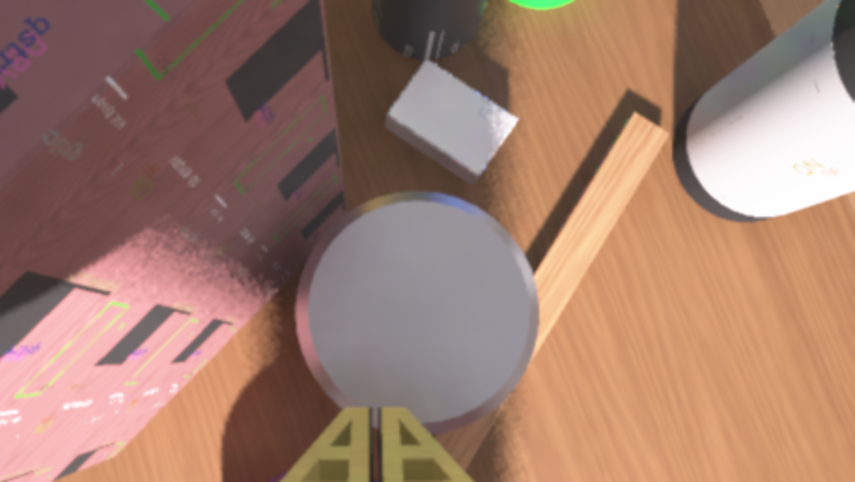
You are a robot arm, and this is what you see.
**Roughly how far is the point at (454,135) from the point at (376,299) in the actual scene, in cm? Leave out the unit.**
12.9

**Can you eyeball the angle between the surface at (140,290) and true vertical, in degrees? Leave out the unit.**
0

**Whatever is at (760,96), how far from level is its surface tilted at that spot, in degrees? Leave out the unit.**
90

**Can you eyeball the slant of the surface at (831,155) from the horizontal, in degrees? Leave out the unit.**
90

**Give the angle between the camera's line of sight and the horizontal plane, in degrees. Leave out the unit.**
79

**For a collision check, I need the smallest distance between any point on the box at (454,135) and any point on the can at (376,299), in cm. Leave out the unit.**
3.8

